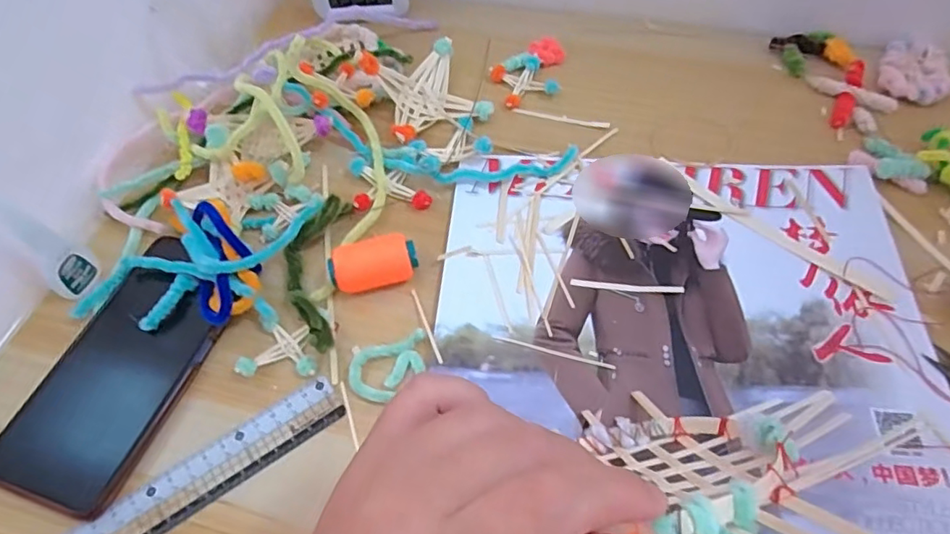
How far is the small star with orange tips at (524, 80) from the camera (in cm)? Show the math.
Edge pixels: (506, 106), (556, 81)
Actual size ≈ 4.6 cm
Size in pixels = √((556 − 506)² + (106 − 81)²) = 56 px
Focal length ≈ 560 px
Depth = focal length × actual size / size in pixels = 560 × 4.6 / 56 = 46.0 cm
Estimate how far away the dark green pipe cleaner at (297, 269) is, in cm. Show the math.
Edge pixels: (331, 194), (311, 345)
Actual size ≈ 9.6 cm
Size in pixels = √((331 − 311)² + (345 − 194)²) = 152 px
Depth = focal length × actual size / size in pixels = 560 × 9.6 / 152 = 35.4 cm
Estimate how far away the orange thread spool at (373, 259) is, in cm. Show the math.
Edge pixels: (329, 273), (415, 252)
Actual size ≈ 5.6 cm
Size in pixels = √((415 − 329)² + (273 − 252)²) = 89 px
Depth = focal length × actual size / size in pixels = 560 × 5.6 / 89 = 35.2 cm
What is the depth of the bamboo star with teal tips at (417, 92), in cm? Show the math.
Edge pixels: (358, 55), (492, 114)
Actual size ≈ 11.4 cm
Size in pixels = √((492 − 358)² + (114 − 55)²) = 146 px
Depth = focal length × actual size / size in pixels = 560 × 11.4 / 146 = 43.7 cm
